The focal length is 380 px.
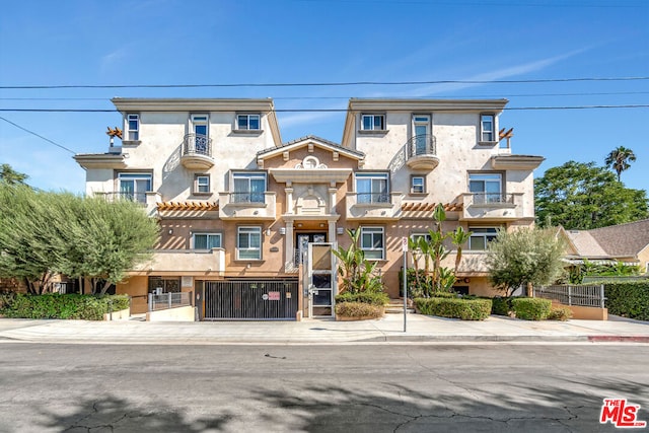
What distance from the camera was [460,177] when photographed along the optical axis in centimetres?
2375

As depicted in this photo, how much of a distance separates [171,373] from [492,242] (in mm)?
16558

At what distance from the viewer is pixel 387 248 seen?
22.8 metres

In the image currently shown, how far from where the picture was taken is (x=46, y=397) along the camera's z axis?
21.0ft

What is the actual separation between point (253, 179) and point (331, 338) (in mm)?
13345

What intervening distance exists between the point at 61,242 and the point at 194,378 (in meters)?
12.4

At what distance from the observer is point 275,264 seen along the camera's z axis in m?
22.5

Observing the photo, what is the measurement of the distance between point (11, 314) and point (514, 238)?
2296 cm

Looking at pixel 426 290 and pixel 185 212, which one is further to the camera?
pixel 185 212

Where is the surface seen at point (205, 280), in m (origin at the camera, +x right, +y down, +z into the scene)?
(-6.54, 3.50, 20.92)

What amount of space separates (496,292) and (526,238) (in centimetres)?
588

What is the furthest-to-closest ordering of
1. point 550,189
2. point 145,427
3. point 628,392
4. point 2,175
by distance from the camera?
point 550,189 → point 2,175 → point 628,392 → point 145,427

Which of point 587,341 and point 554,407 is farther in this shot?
point 587,341

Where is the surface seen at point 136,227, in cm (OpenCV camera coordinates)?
(-869, 52, 1762)

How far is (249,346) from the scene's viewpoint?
11.3 metres

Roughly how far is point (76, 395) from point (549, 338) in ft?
43.0

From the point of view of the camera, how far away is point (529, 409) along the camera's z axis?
19.2ft

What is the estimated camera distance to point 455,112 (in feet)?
79.3

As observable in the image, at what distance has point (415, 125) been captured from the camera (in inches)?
949

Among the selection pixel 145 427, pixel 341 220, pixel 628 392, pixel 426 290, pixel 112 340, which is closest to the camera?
pixel 145 427

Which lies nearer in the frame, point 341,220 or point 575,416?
point 575,416

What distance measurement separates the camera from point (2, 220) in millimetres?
16688

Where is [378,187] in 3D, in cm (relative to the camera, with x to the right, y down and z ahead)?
(334, -181, 2348)
